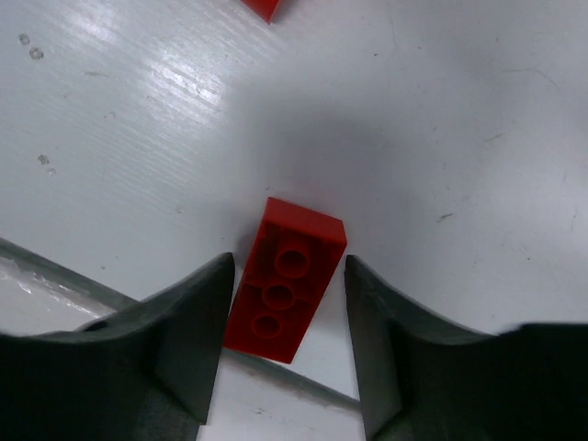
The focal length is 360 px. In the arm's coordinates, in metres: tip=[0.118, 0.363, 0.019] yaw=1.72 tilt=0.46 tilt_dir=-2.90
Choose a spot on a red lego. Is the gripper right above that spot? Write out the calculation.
Red lego: pixel (300, 243)
Spot straight below the gripper: (288, 263)
Error right in the picture: about 0.007 m
Error up in the picture: about 0.017 m
Picture right, in the arm's axes = (cos(yaw), sin(yaw)) = (cos(1.72), sin(1.72)) = (-0.149, 0.989)
Picture up, in the arm's axes = (-sin(yaw), cos(yaw)) = (-0.989, -0.149)
Move = error right * picture right + error up * picture up = 0.007 * (-0.149, 0.989) + 0.017 * (-0.989, -0.149) = (-0.018, 0.004) m
New position = tip + move = (0.118, 0.363) + (-0.018, 0.004) = (0.100, 0.367) m
Distance to move = sqrt((-0.018)^2 + 0.004^2) = 0.018 m
Lined up (within 0.02 m)? 0.018 < 0.02, so yes
